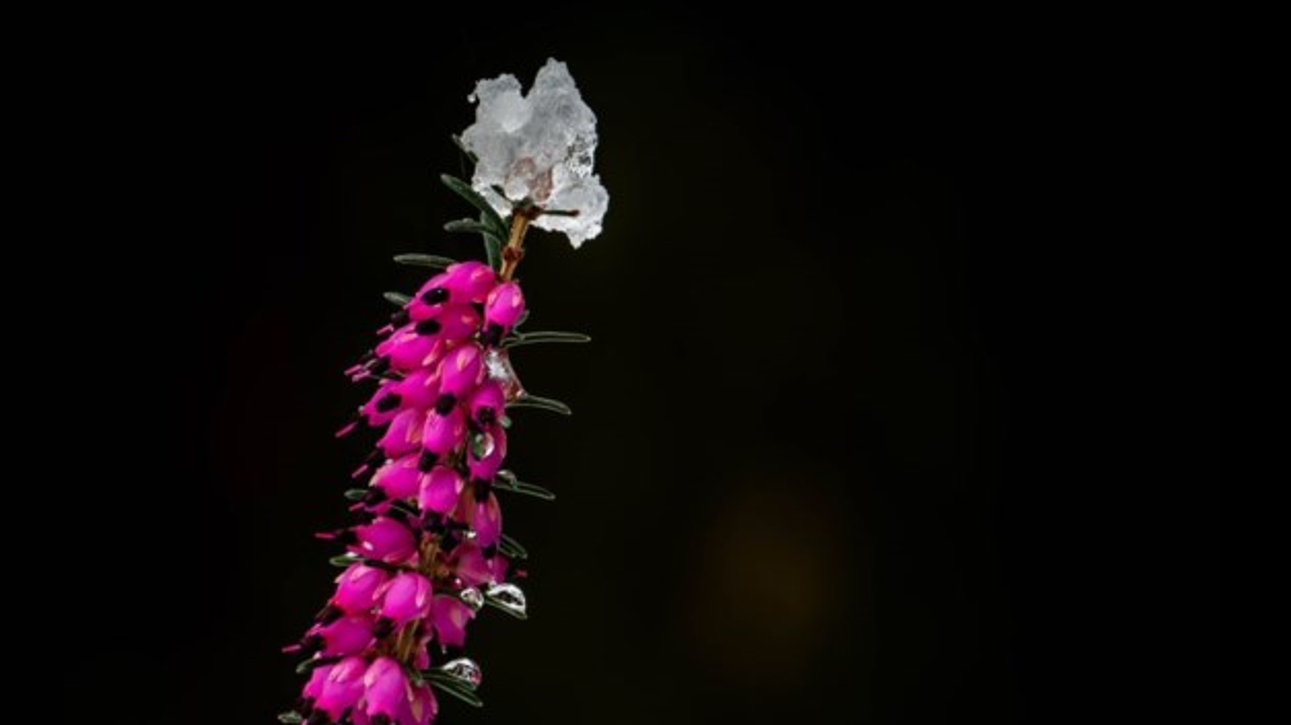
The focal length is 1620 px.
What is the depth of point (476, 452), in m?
0.139
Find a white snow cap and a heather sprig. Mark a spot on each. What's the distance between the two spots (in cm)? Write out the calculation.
White snow cap: at (538, 149), depth ≈ 13.9 cm
Heather sprig: at (402, 639), depth ≈ 14.1 cm
Offset in the image plane ≈ 4.4 cm
Depth offset = 14.1 - 13.9 = 0.2 cm
Distance = √(offset in the image plane² + depth offset²) = √(4.4² + 0.2²) = 4.4 cm
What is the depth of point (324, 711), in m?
0.141
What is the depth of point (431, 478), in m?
0.137
